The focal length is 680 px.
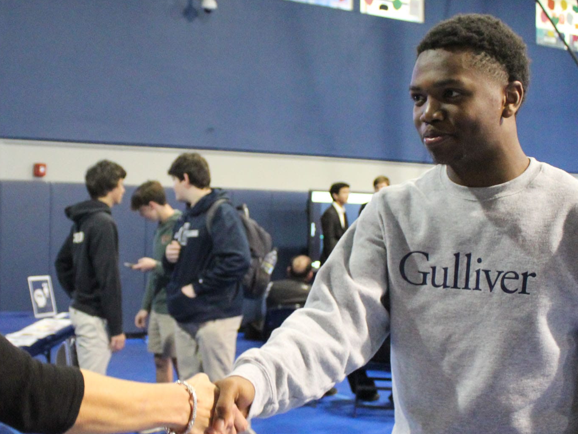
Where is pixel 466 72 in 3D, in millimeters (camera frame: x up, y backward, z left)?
(324, -1580, -393)

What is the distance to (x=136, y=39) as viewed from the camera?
8.81 metres

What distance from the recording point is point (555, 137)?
483 inches

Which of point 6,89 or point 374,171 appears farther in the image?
point 374,171

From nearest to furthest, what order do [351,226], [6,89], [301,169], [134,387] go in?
[134,387] < [351,226] < [6,89] < [301,169]

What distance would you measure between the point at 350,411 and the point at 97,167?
283 cm

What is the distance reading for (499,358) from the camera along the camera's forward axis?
152 cm

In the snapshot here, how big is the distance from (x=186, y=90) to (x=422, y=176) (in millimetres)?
7707

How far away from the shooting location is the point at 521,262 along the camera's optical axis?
1550 mm

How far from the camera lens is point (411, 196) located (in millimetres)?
1737

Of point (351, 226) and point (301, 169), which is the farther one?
point (301, 169)

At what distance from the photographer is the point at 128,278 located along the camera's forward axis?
877 centimetres

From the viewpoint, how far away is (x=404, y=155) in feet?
35.6

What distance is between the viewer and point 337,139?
10.3 metres

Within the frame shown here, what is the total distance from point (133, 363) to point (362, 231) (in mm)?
5822

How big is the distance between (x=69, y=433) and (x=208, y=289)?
9.69 feet

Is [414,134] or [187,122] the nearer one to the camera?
[187,122]

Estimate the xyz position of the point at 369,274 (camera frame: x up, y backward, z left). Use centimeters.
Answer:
(-14, -171, -19)

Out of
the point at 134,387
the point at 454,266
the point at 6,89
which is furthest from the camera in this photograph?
the point at 6,89

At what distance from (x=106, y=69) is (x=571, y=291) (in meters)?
7.97

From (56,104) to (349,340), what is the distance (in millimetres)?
7511

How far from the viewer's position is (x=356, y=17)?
34.0 feet

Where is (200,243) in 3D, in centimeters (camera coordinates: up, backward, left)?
(-17, -435, 57)
